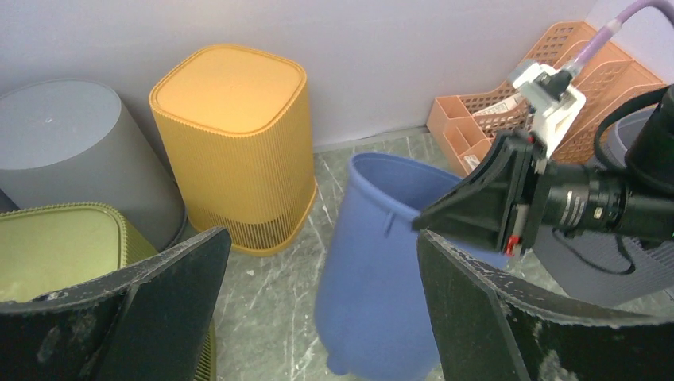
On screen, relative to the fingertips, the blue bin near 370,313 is lower.
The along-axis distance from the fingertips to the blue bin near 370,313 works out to 6 centimetres.
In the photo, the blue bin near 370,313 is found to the right of the gripper.
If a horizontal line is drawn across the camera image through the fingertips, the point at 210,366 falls below it.
